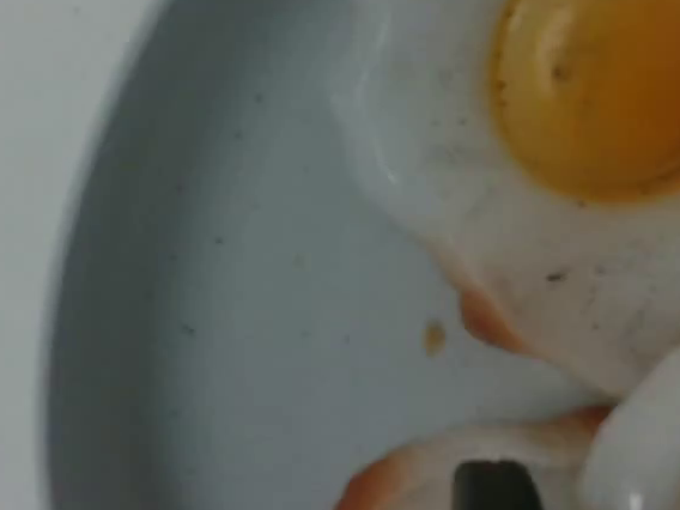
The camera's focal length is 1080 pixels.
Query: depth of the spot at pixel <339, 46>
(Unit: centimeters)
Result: 13.0 cm
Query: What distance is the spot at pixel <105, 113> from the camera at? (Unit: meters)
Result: 0.133 m
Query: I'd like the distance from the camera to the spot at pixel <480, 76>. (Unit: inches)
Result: 5.2 in
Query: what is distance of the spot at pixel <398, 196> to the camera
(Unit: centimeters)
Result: 13.7 cm
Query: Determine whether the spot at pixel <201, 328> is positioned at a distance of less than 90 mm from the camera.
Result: no
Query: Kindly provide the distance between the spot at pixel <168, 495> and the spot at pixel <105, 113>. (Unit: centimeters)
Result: 5.0 cm
